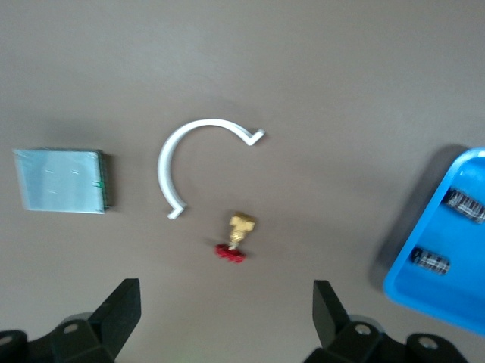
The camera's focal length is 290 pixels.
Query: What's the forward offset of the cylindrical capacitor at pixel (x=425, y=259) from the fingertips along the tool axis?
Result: 11.0 inches
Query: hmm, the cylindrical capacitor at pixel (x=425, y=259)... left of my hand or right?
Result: right
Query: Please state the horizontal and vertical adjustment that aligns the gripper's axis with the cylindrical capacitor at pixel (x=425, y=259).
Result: 11.4 inches right, 3.1 inches down
